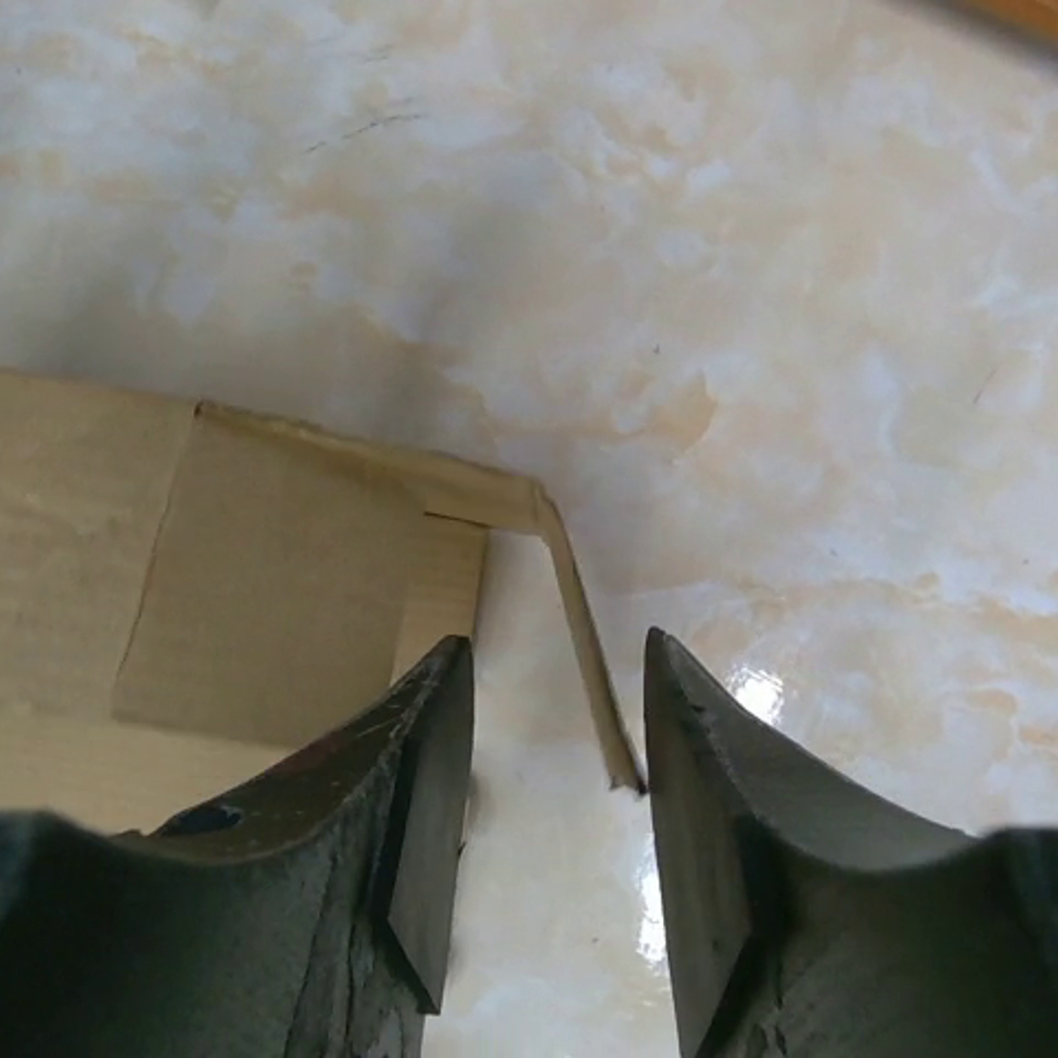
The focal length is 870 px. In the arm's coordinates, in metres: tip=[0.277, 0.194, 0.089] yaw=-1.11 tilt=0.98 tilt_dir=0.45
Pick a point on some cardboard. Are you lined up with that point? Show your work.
Cardboard: at (113, 538)
Where the gripper would land if lowered straight down: (557, 644)
Error right in the image ≈ -0.072 m
Error up in the image ≈ 0.018 m
Image right, in the arm's axes = (cos(yaw), sin(yaw)) = (cos(-1.11), sin(-1.11)) = (0.445, -0.896)
Image up, in the arm's axes = (-sin(yaw), cos(yaw)) = (0.896, 0.445)
Move = error right × image right + error up × image up = -0.072 × (0.445, -0.896) + 0.018 × (0.896, 0.445) = (-0.016, 0.073) m
New position = tip + move = (0.277, 0.194) + (-0.016, 0.073) = (0.261, 0.267) m
Length of the move = √((-0.016)² + 0.073²) = 0.075 m
Lined up (within 0.02 m)? 0.075 ≥ 0.02, so no
